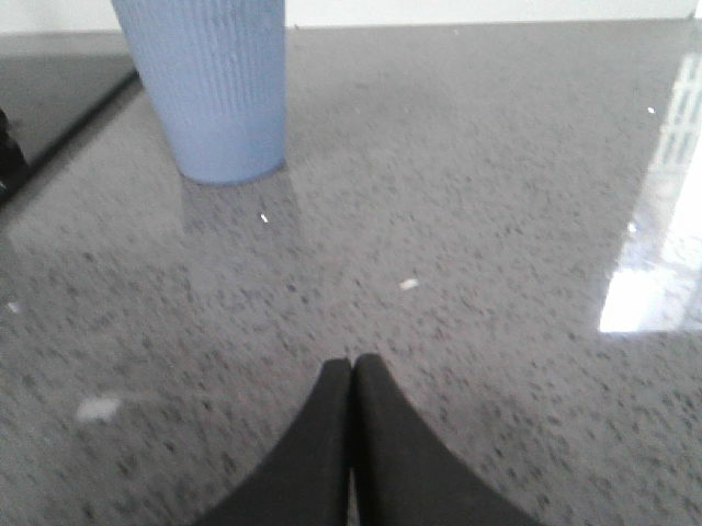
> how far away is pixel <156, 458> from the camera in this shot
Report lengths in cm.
14.7
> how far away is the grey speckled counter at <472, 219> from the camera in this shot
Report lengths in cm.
24.1
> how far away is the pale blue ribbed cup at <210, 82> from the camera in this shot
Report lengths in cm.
23.0
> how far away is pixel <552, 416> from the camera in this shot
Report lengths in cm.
15.5
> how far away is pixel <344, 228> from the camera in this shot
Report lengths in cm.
23.7
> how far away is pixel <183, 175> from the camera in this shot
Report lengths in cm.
28.0
